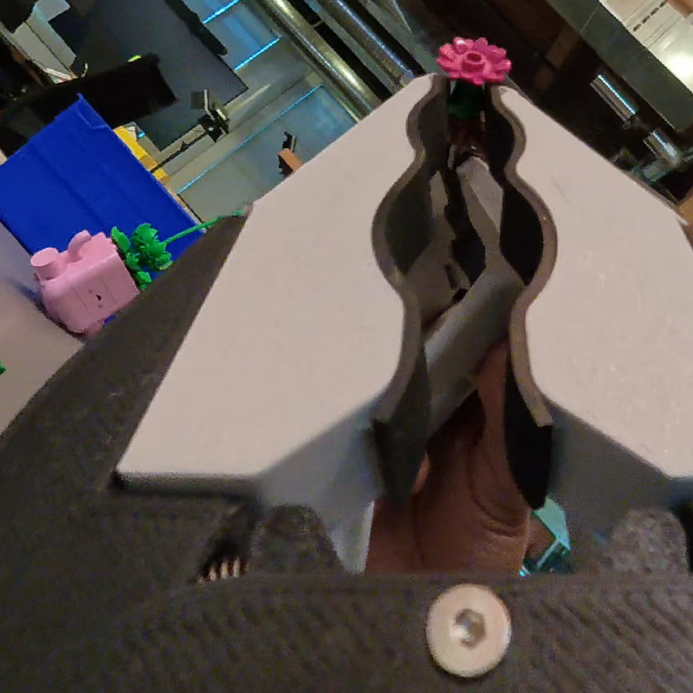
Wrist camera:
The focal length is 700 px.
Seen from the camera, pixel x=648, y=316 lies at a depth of 3 in.
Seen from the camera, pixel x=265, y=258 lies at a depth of 4 in.
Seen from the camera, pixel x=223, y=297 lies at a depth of 3 in.
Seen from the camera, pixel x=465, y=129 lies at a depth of 5 in.
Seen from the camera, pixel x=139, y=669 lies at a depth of 2 in.
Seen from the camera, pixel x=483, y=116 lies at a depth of 5 in.
